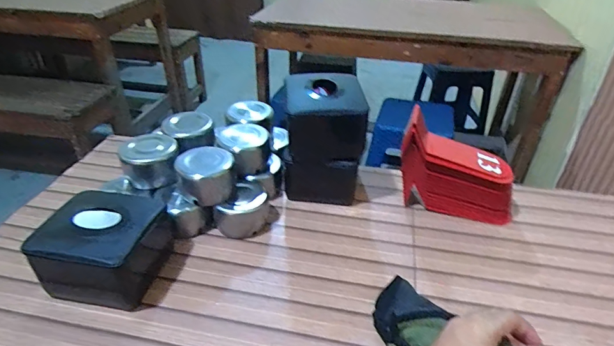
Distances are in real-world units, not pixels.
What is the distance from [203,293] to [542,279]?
0.45m

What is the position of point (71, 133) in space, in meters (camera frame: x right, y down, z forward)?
(-1.009, -0.171, 1.707)

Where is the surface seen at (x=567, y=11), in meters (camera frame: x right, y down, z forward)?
(1.283, -0.796, 1.965)

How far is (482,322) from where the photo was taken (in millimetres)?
375

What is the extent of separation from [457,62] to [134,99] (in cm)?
172.7

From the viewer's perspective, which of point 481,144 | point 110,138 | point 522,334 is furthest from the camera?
point 481,144

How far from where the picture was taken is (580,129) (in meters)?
1.32

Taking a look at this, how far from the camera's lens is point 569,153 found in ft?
4.46

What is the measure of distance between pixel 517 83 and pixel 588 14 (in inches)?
22.13

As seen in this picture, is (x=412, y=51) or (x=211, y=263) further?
(x=412, y=51)

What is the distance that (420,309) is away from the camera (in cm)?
46.0

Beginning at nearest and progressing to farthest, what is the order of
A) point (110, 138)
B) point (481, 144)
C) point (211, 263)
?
point (211, 263) → point (110, 138) → point (481, 144)

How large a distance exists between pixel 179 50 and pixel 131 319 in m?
2.09

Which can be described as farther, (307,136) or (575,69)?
(575,69)

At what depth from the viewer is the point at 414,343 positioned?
435 mm

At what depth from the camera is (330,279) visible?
0.53 metres

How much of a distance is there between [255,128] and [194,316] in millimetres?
291

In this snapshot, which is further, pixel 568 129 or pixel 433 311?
pixel 568 129

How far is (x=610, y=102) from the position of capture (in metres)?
1.18

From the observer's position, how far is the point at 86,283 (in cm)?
50.3

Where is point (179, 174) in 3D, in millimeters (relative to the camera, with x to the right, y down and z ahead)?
(-174, 2, 546)

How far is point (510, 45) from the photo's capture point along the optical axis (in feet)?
4.52

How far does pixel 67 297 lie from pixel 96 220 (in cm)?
11.0
